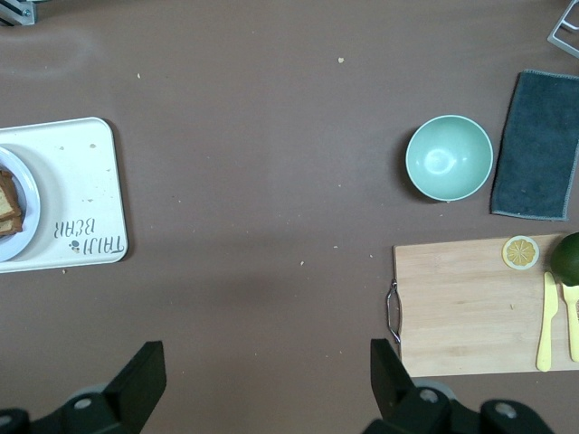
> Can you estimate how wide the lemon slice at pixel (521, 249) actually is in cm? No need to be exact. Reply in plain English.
I'd put it at 6 cm.
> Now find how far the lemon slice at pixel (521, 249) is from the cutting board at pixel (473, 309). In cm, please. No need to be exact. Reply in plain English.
My estimate is 13 cm.
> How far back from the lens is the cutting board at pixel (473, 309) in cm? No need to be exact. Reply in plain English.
Depth: 60 cm.
